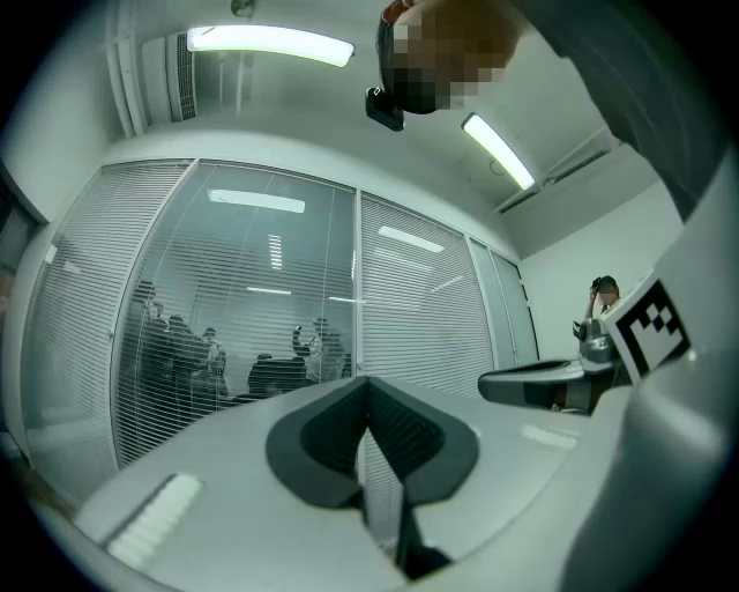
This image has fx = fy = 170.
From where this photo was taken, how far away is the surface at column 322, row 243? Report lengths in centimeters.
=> ~86.0 centimeters.
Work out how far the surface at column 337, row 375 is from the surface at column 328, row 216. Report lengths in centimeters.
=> ~82.3 centimeters.
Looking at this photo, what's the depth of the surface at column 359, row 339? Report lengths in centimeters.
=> ~75.3 centimeters.
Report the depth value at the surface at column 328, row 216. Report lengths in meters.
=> ~0.928 meters.
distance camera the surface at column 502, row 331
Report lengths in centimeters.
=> ~126.1 centimeters.
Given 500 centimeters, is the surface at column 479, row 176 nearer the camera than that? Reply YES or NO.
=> YES.
